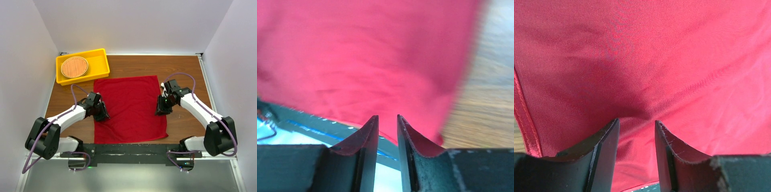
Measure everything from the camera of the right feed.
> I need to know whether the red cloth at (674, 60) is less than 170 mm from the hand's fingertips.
Yes.
